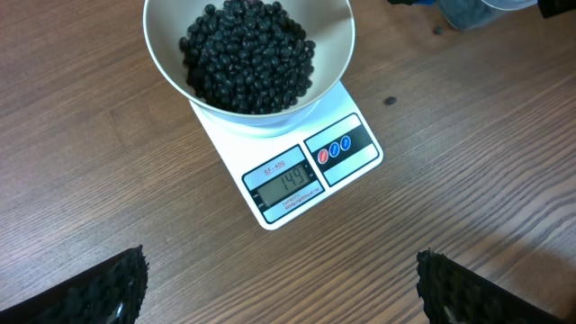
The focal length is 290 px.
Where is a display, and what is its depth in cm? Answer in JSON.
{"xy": [292, 180], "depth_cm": 29.4}
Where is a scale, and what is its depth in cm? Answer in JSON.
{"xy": [292, 160], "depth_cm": 29.6}
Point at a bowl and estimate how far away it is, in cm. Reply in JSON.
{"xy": [322, 16], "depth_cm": 27.8}
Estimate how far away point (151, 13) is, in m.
0.224
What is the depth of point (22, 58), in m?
0.304
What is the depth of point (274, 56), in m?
0.277
